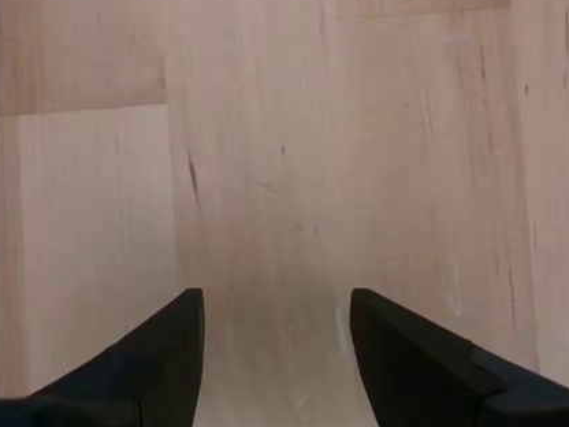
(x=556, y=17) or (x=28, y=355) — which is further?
(x=556, y=17)

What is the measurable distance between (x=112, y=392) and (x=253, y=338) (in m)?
0.06

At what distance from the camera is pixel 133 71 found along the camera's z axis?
113 millimetres

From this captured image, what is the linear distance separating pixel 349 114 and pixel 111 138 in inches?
2.44

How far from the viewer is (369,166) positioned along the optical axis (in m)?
0.12

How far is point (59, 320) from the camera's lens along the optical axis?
107 mm

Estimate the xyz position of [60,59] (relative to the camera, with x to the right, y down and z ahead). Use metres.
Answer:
(-0.058, -0.040, 0.111)

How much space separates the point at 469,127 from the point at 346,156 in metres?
0.03

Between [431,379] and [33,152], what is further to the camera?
[33,152]

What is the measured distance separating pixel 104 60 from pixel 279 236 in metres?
0.06

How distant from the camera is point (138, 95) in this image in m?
0.11

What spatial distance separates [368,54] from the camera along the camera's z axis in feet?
0.39

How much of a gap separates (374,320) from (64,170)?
84mm

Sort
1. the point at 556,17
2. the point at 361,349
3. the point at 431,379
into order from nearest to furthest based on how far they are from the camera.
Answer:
the point at 431,379 → the point at 361,349 → the point at 556,17

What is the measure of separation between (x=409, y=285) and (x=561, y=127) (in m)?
0.06

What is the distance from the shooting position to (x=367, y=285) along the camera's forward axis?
11.6cm

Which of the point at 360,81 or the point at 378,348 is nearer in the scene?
the point at 378,348

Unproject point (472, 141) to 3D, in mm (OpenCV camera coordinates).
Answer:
(49, -19, 122)

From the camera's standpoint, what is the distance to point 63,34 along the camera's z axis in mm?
112

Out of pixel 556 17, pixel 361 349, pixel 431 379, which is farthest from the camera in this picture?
pixel 556 17

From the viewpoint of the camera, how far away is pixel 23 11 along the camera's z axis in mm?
111

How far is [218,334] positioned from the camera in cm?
11.2

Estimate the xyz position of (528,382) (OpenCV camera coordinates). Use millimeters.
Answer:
(35, 24, 65)
